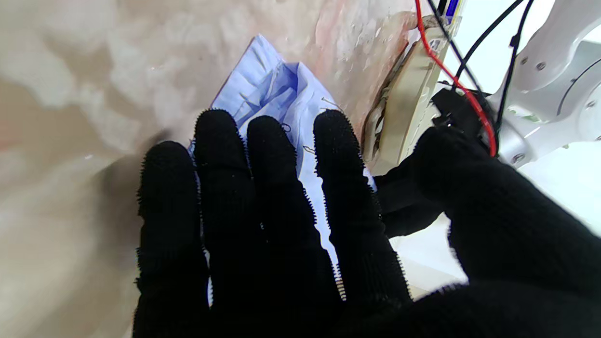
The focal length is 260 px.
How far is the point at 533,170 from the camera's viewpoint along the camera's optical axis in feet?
2.23

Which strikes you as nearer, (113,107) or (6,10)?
(6,10)

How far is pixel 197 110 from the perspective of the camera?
0.446 ft

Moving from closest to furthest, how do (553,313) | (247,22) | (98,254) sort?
(553,313)
(98,254)
(247,22)

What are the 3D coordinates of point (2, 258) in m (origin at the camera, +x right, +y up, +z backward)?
(-0.100, -0.030, -0.087)

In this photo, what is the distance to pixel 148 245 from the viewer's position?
9.0 cm

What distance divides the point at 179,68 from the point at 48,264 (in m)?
0.09

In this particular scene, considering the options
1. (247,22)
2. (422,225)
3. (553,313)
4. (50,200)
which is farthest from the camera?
(422,225)

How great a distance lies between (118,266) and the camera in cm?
12.7

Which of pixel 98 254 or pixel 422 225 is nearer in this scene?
pixel 98 254

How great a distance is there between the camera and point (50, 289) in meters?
0.10

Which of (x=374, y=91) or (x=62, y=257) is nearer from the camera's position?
(x=62, y=257)

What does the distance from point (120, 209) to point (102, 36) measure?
0.07 m

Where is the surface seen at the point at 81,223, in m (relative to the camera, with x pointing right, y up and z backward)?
(-0.088, -0.022, -0.106)

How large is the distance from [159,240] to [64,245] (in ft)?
0.16

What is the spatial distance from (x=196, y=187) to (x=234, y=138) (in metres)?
0.02

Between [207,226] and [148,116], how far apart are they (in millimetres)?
59

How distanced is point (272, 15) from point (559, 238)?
165mm

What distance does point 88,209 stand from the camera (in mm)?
106

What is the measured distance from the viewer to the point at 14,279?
0.09 metres

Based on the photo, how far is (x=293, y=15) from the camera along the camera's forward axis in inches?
6.84

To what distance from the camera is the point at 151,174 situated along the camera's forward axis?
9.5cm

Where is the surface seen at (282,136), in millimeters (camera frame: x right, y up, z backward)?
(-7, 13, -107)
